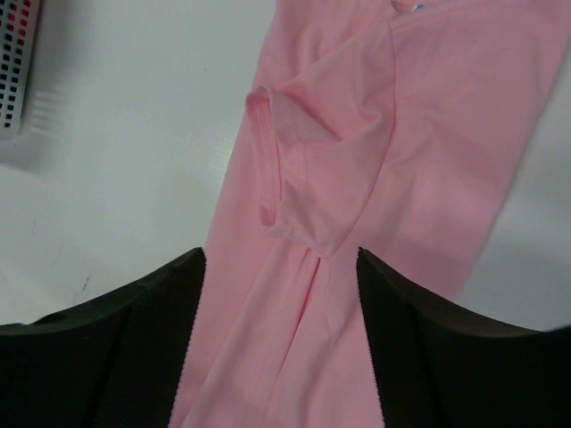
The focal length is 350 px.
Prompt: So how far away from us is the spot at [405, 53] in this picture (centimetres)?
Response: 26.1cm

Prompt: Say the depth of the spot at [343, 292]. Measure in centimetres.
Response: 28.0cm

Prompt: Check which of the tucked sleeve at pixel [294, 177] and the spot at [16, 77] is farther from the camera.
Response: the spot at [16, 77]

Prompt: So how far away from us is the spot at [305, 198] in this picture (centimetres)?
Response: 28.9cm

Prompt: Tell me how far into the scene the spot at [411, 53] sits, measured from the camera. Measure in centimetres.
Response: 26.0cm

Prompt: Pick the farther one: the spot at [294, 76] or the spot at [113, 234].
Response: the spot at [113, 234]

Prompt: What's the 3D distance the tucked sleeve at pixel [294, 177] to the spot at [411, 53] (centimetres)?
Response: 12.9cm

